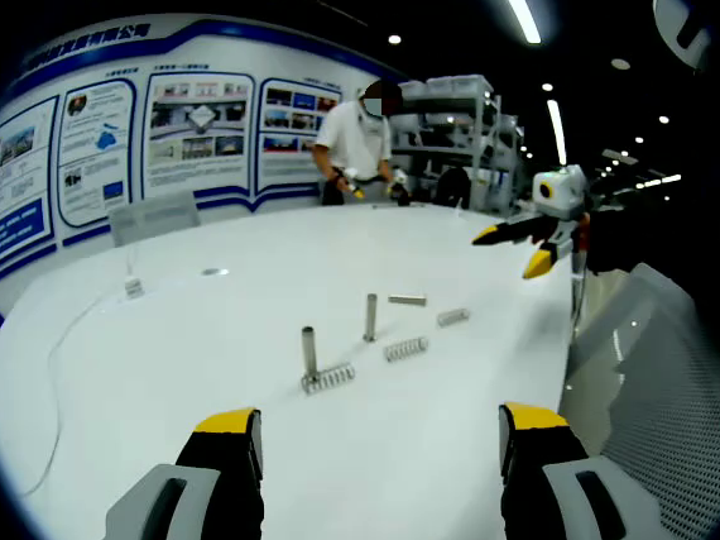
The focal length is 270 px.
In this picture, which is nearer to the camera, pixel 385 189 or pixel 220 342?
pixel 220 342

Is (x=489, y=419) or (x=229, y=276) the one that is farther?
(x=229, y=276)

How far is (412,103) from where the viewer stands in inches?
94.54

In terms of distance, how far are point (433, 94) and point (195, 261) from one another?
2520 mm

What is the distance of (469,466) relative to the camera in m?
0.15

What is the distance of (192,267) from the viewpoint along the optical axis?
51.1 centimetres

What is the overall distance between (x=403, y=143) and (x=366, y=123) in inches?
49.22

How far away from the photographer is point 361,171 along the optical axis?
1517 millimetres

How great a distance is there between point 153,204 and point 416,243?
1.03 m

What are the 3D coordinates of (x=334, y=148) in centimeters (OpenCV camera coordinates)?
(-15.6, -70.2, 143.5)

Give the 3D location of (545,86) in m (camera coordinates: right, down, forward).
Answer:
(2.741, -2.884, 2.627)

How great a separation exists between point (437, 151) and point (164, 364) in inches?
95.29

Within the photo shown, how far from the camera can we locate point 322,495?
133mm

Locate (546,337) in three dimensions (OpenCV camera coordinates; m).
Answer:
(0.270, 0.095, 0.312)

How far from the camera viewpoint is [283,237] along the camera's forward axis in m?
0.76

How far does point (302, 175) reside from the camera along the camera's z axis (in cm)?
245.2

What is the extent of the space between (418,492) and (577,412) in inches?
9.01

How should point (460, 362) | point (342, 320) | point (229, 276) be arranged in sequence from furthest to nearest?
point (229, 276) → point (342, 320) → point (460, 362)

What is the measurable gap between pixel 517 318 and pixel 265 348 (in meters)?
0.36

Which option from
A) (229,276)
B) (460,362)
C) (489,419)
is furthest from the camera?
(229,276)

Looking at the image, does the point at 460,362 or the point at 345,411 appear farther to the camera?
the point at 460,362

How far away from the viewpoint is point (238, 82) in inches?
65.73

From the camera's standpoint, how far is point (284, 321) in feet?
1.12
